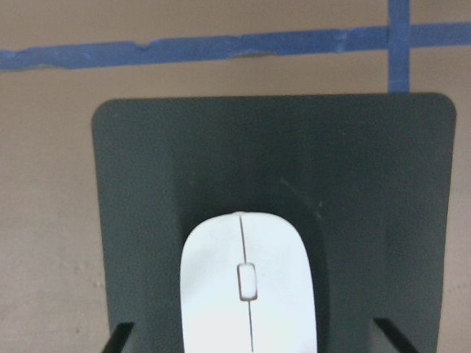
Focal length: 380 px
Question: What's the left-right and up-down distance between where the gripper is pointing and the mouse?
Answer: 0.0 inches left, 0.4 inches up

